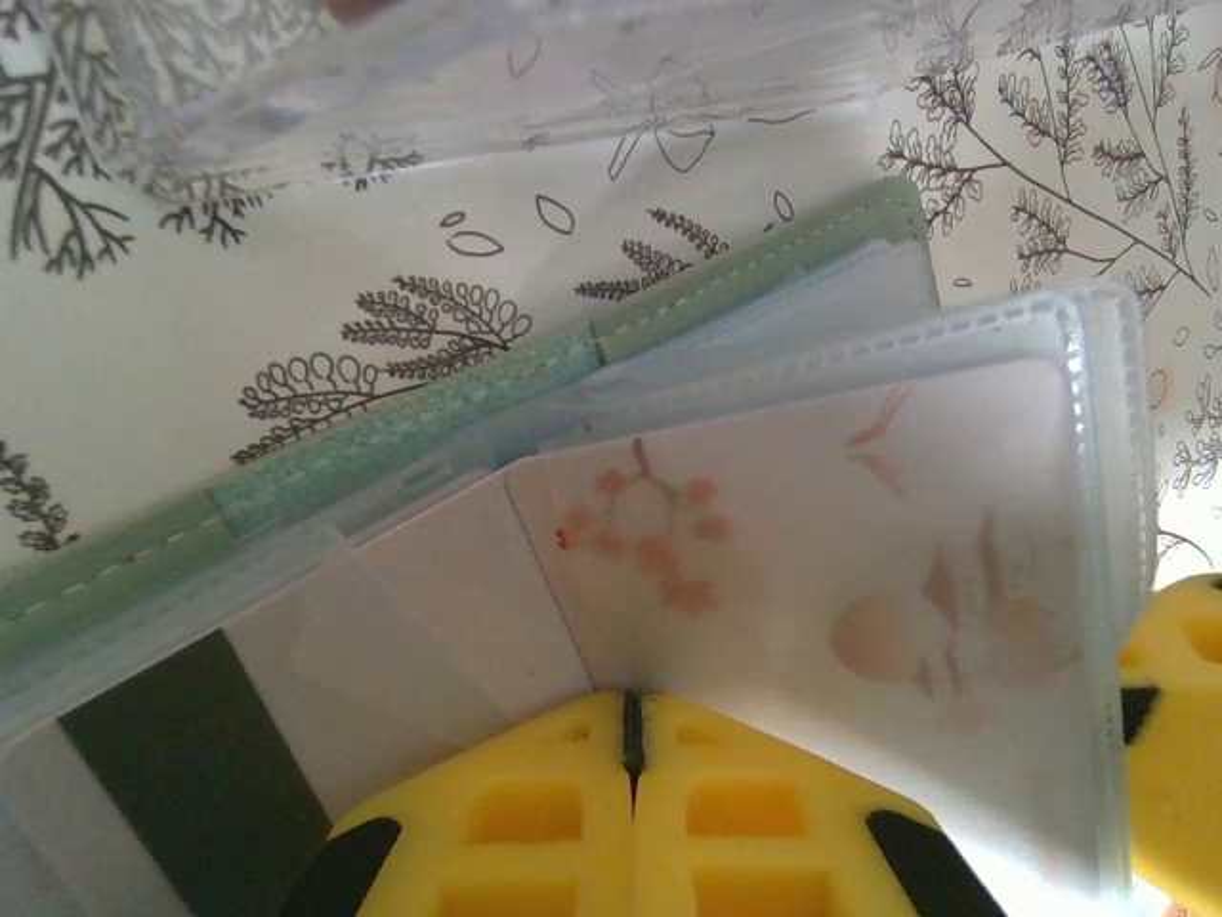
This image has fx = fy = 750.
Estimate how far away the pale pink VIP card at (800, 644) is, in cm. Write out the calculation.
Physical size ≈ 5.4 cm
Edge pixels: (585, 661), (1080, 622)
Size in the image = √((1080 - 585)² + (661 - 622)²) = 497 px
Depth = focal length × physical size / size in the image = 750 × 5.4 / 497 = 8.1 cm
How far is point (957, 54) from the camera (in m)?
0.11
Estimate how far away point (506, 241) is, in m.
0.08
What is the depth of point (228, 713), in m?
0.07
